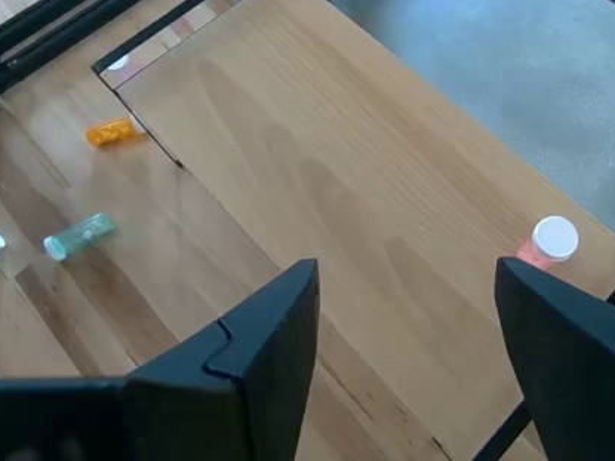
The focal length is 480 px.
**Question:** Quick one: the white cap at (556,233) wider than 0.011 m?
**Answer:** yes

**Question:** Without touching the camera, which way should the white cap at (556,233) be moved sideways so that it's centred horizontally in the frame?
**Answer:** left

